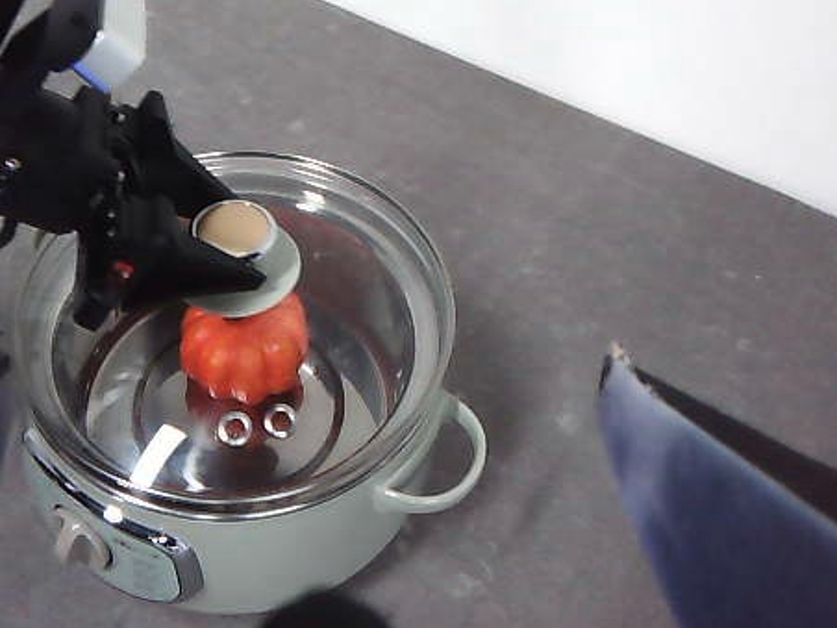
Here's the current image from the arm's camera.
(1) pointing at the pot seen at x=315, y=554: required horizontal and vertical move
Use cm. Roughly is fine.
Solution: Aiming the tool tip at the pot seen at x=315, y=554 without moving forward requires 0 centimeters to the right and 25 centimeters down.
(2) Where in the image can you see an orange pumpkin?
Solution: x=245, y=351
